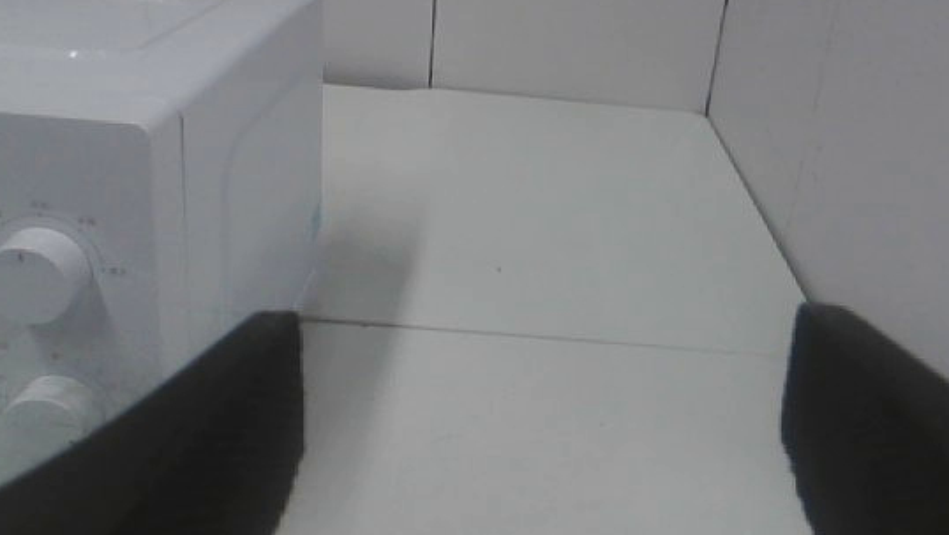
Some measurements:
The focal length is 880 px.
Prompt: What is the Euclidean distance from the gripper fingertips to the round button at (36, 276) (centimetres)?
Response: around 31.2cm

